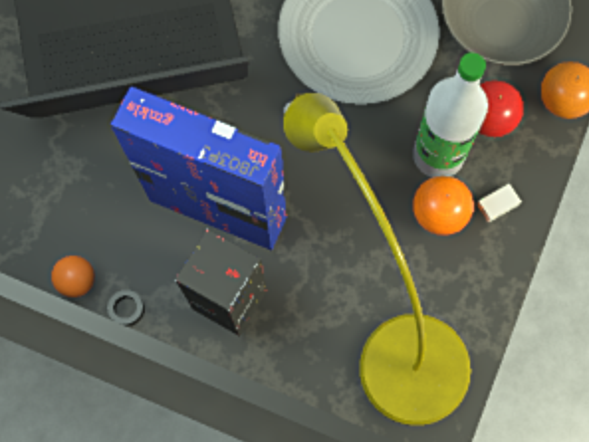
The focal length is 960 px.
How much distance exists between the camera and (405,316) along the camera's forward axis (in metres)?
1.313

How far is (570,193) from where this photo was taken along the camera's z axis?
2220mm

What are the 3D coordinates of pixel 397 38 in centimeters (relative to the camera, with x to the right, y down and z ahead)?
(15.7, -27.7, 144.6)

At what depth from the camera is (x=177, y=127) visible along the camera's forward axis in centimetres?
110.3

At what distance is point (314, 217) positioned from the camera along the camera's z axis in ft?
4.501

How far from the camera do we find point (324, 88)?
4.618 ft

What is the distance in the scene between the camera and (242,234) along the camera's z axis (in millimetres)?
1339

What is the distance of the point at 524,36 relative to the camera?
4.739 ft

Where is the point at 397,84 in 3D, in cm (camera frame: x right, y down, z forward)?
(15.3, -20.3, 141.1)

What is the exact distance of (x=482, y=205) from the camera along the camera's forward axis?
135.6cm

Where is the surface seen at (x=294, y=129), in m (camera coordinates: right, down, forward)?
(0.000, -0.110, 1.155)

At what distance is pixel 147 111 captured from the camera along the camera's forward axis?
3.638 ft
